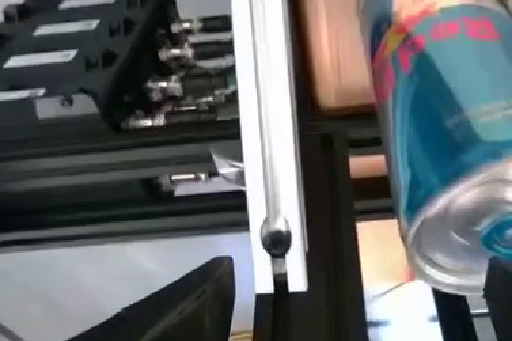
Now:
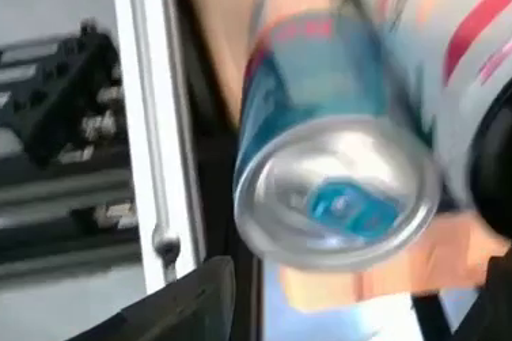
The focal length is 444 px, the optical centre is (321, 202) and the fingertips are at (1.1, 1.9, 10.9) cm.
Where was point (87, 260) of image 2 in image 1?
[154, 227]
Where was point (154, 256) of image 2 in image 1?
[261, 247]
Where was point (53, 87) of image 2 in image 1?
[122, 46]
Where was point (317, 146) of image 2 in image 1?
[504, 177]
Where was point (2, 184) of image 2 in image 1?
[80, 150]
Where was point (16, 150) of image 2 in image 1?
[94, 115]
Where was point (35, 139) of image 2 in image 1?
[109, 103]
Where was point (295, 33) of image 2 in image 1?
[454, 31]
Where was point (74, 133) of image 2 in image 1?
[140, 93]
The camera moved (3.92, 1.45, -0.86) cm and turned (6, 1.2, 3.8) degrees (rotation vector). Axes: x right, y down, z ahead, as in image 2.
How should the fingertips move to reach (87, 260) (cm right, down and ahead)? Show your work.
In image 1: (154, 227)
Lens distortion: small
With the camera's turn undone = (154, 227) rotated by (-6, -1.2, -3.8) degrees = (145, 286)
Parallax in x = 145 − 87 = 58 px
Pixels from centre = 145 − 321 = -176 px
Depth = (focal length × move right − pixels from centre × move ahead) ÷ parallax = (444 × 3.92 − (-176) × (-0.86)) ÷ 58 = (1740.48 − 151.36) ÷ 58 = 1589.12 ÷ 58 = 27.4 cm
Right of the camera ≈ -14.6 cm
Down from the camera ≈ 3.6 cm
From the fingertips = (right, down, depth) − fingertips = (-14.6, 3.6, 27.4) − (1.1, 1.9, 10.9) = (-15.7, 1.7, 16.5) cm
Between the fingers? no
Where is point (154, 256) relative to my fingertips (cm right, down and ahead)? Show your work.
In image 1: (261, 247)
Lens distortion: small
With the camera's turn undone = (261, 247) rotated by (-6, -1.2, -3.8) degrees = (255, 299)
Parallax in x = 255 − 154 = 101 px
Pixels from centre = 255 − 321 = -66 px
Depth = (focal length × move right − pixels from centre × move ahead) ÷ parallax = (444 × 3.92 − (-66) × (-0.86)) ÷ 101 = (1740.48 − 56.76) ÷ 101 = 1683.72 ÷ 101 = 16.7 cm
Right of the camera = (x − centre x) × depth ÷ focal length = (154 − 321) × 16.7 ÷ 444 = -6.3 cm
Down from the camera = (y − centre y) × depth ÷ focal length = (256 − 202) × 16.7 ÷ 444 = 2.0 cm
From the fingertips = (right, down, depth) − fingertips = (-6.3, 2.0, 16.7) − (1.1, 1.9, 10.9) = (-7.4, 0.1, 5.8) cm
Between the fingers? no
